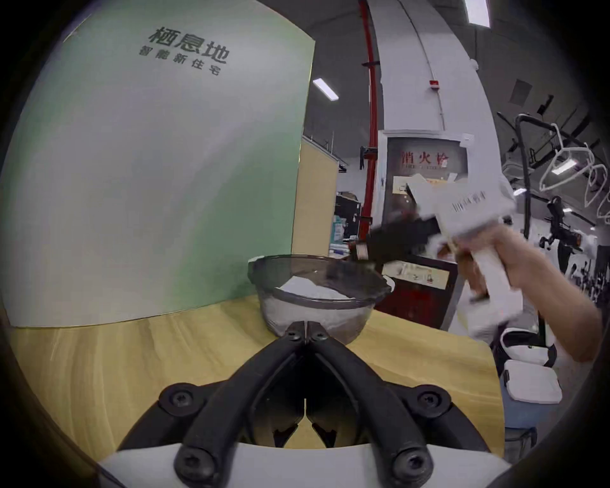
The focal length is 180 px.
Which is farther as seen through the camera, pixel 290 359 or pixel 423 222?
pixel 423 222

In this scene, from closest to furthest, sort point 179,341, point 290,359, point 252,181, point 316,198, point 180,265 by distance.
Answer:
point 290,359, point 179,341, point 180,265, point 252,181, point 316,198

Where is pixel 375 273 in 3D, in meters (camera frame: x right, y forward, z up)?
(0.206, 0.503, -0.083)

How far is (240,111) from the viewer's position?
0.464 metres

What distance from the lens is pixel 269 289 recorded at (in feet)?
1.108

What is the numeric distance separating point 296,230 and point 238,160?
389 mm

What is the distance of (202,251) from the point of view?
1.513 feet

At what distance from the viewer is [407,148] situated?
38.57 inches

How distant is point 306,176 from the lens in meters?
0.792

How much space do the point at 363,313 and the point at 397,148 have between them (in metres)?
1.154

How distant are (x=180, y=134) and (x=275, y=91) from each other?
0.421m

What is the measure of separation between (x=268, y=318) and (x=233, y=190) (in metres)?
0.381

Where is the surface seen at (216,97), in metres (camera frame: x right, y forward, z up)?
(-0.270, 0.386, 0.451)

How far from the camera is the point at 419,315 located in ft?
3.321

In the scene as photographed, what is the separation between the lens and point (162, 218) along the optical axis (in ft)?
1.183

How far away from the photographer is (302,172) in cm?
76.4

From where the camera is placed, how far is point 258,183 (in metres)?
0.577

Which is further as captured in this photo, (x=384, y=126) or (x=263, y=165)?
(x=384, y=126)

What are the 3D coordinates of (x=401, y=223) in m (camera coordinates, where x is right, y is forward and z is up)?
(0.110, 0.188, 0.025)

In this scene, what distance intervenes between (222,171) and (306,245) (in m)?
0.518

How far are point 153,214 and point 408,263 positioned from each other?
50.11 inches

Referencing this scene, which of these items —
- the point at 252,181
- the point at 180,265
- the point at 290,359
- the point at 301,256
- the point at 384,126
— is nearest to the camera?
the point at 290,359
